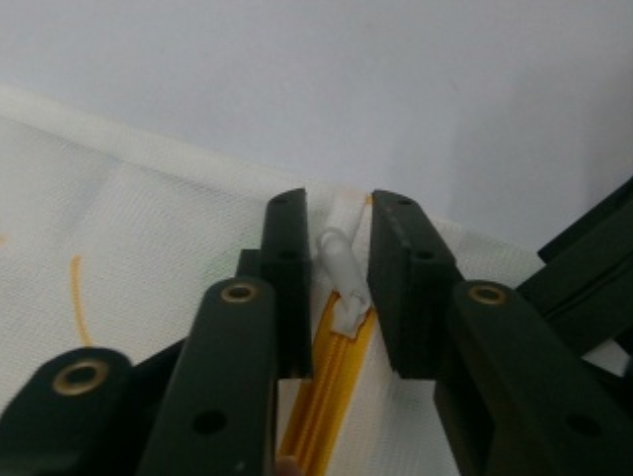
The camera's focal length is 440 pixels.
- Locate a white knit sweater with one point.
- No white knit sweater in this image
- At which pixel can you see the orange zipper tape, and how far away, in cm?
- (326,400), 9.9 centimetres
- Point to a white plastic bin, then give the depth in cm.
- Not in the image
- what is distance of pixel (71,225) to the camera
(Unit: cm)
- About 11.4 centimetres
